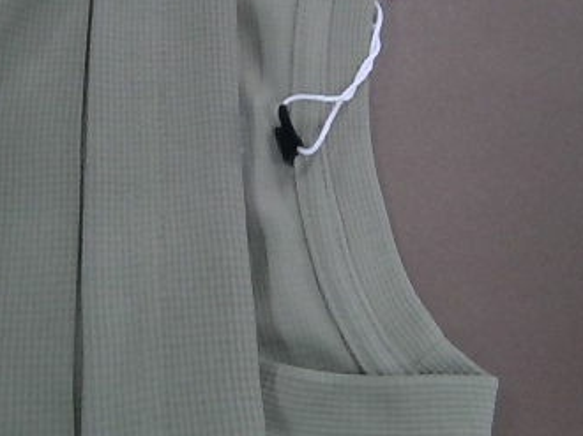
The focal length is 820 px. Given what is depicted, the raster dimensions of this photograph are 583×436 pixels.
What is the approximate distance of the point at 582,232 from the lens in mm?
261

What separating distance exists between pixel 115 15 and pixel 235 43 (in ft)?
0.130

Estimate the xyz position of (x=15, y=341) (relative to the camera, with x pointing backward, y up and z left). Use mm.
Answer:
(-217, -33, 74)

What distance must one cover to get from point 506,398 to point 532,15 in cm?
13.4

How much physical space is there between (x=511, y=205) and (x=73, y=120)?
138mm

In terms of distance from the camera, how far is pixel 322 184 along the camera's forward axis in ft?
0.817

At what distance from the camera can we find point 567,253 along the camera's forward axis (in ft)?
0.846

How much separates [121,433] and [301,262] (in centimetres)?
6.9

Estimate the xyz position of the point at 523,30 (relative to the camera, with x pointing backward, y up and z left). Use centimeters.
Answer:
(-28.6, 6.5, -8.0)

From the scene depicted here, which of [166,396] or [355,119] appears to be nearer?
[166,396]

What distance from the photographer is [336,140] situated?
10.05 inches

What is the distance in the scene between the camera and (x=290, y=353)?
9.03 inches

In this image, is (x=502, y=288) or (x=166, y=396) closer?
(x=166, y=396)

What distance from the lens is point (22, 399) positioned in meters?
0.211

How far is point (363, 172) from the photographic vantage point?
253mm

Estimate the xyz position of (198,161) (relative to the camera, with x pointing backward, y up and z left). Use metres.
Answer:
(-0.244, 0.017, 0.028)

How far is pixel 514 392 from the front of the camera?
0.239 meters

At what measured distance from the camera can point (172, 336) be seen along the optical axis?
8.84 inches

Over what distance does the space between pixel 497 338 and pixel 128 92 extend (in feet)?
0.434

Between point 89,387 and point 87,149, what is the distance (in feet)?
0.229

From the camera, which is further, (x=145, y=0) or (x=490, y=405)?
(x=145, y=0)
